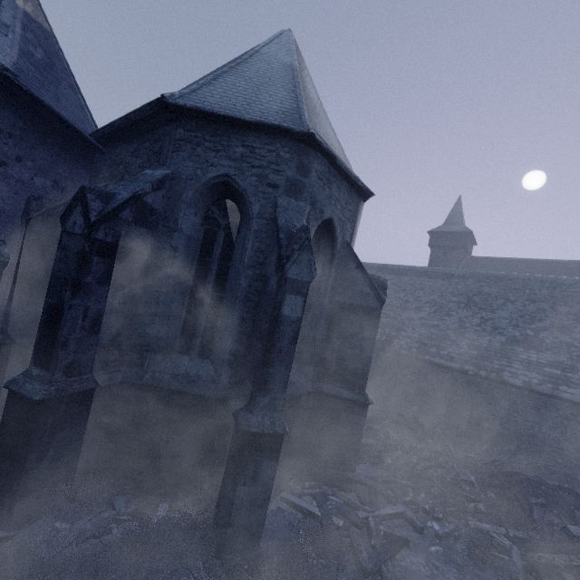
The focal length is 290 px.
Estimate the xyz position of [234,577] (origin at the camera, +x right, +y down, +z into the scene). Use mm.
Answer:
(-797, 4112, 4145)

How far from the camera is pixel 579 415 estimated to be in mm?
11352

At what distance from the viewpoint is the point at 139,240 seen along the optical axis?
5.16 m

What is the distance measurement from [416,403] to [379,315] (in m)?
10.3

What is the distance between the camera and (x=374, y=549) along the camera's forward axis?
214 inches

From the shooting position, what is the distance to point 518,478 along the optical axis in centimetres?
854

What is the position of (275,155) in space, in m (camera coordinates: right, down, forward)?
(-0.27, -2.59, 5.59)

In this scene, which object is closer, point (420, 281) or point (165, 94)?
point (165, 94)

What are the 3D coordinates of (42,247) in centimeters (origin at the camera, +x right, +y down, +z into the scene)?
(-536, -91, 627)

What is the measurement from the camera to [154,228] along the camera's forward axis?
5438 millimetres

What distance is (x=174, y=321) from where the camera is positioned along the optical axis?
5727 mm

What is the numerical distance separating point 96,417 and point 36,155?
19.6 feet

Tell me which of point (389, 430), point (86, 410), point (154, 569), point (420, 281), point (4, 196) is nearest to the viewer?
point (154, 569)

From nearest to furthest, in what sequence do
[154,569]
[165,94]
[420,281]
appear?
[154,569], [165,94], [420,281]

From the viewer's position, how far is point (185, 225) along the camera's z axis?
5.61 meters

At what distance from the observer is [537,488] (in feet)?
26.6

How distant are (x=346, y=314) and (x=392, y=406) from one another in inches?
393

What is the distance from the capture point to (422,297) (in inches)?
760

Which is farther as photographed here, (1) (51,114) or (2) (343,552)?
(1) (51,114)

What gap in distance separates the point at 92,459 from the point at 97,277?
10.5ft

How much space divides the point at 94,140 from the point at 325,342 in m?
8.11

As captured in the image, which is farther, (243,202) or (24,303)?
(24,303)

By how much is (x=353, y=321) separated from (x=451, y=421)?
1051cm
